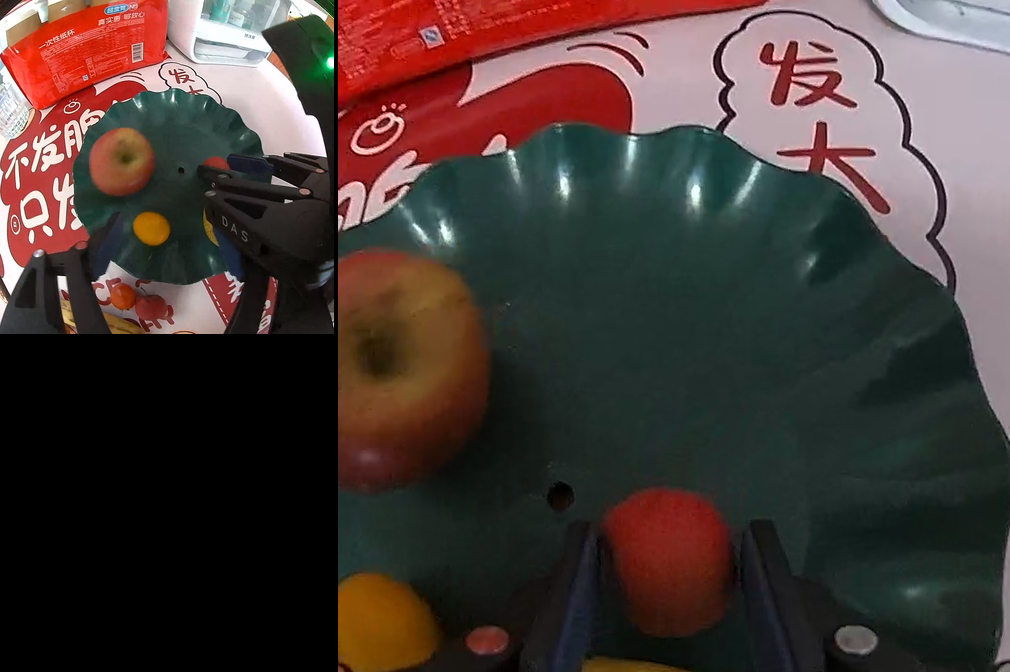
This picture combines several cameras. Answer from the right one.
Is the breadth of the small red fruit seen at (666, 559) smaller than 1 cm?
nope
